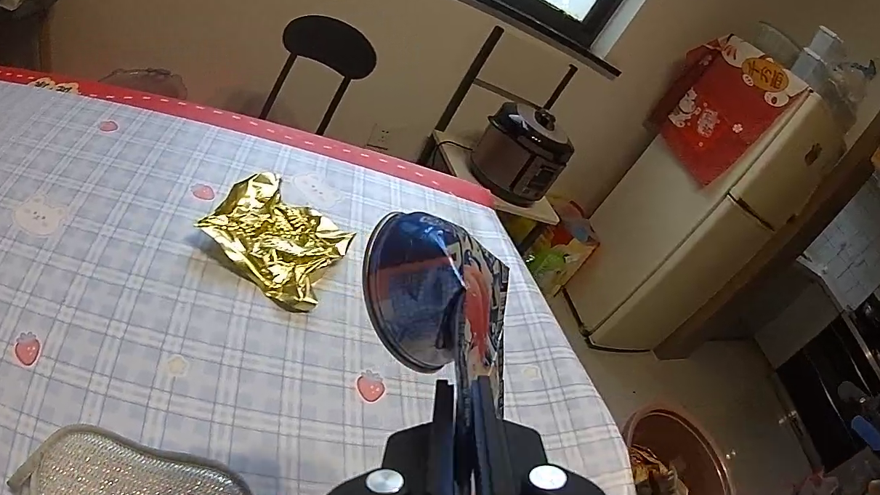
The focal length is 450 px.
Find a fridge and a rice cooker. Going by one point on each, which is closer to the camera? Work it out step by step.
Fridge: at (674, 239), depth ≈ 149.8 cm
Rice cooker: at (521, 153), depth ≈ 124.4 cm
Depths: 124.4 < 149.8
Closer: rice cooker
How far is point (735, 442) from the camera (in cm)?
191.7
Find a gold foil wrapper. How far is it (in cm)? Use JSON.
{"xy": [278, 246], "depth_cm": 39.7}
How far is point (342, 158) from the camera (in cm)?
57.0
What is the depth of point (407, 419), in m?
0.36
